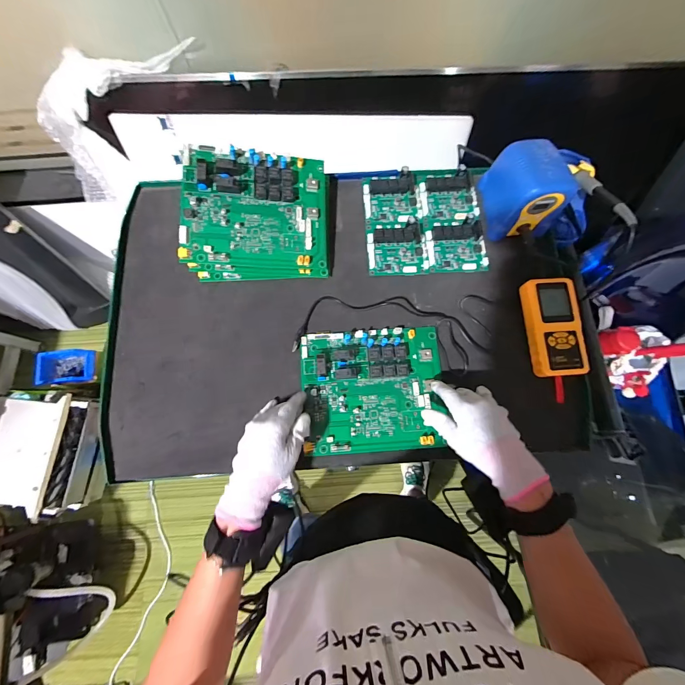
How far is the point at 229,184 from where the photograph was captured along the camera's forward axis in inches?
17.82

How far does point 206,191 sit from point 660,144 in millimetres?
987

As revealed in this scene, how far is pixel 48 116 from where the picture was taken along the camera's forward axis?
28.47 inches

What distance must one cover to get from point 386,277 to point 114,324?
16.40 inches

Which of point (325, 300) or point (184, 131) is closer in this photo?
point (325, 300)

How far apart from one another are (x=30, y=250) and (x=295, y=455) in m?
1.197

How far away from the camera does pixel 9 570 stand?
2.907 ft

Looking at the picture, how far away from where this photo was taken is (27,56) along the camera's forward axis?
1351mm

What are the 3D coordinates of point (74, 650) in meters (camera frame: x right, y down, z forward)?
(-0.819, 0.940, 1.009)

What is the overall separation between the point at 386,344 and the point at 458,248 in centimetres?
20.2

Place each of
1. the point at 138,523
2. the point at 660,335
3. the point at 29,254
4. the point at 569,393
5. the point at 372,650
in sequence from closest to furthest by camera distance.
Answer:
the point at 372,650, the point at 569,393, the point at 660,335, the point at 29,254, the point at 138,523

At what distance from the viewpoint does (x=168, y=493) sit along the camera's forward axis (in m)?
1.265

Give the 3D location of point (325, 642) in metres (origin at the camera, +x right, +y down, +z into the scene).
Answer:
(-0.012, 0.207, 0.228)

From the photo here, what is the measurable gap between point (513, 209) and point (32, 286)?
1458 mm

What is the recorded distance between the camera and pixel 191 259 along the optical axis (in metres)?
0.454

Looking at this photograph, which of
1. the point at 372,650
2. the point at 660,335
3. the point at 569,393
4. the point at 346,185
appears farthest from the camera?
the point at 660,335

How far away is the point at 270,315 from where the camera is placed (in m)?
0.491

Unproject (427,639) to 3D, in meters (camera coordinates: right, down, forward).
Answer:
(0.058, 0.203, 0.225)

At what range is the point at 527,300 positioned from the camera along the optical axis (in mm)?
489

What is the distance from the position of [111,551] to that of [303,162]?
4.682 feet

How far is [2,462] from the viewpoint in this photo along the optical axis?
0.886 metres

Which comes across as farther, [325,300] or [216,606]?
[325,300]

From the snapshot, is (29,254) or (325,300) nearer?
(325,300)
